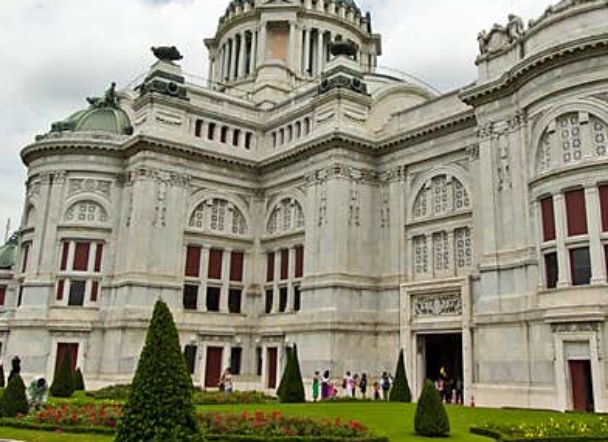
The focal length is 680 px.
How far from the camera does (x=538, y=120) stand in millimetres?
36050

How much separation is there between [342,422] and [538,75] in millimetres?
21585

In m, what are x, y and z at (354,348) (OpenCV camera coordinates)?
(3.58, 8.54, 47.53)

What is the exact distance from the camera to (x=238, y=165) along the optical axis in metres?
56.4

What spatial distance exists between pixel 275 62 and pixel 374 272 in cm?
2544

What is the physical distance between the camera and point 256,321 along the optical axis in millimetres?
55030

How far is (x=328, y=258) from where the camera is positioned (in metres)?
48.5

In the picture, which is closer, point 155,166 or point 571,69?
point 571,69

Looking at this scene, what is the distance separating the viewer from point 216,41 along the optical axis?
238 ft

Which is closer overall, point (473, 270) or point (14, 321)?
point (473, 270)

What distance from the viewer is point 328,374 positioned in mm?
46094

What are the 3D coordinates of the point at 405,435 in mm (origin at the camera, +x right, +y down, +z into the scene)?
(3835, 7838, 25841)

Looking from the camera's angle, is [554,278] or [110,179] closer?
[554,278]

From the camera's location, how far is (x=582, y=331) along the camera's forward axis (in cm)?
3212

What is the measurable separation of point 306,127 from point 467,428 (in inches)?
1235

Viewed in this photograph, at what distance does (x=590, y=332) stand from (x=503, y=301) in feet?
19.7

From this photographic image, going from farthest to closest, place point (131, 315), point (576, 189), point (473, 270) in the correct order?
point (131, 315) > point (473, 270) > point (576, 189)

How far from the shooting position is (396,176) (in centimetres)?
4899

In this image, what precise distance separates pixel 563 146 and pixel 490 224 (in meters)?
6.51

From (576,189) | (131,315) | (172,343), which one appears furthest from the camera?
(131,315)

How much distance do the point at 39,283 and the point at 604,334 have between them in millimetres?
39653

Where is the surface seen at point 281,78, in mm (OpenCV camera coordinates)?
(-2008, -13445, 63999)

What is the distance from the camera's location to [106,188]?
55185mm
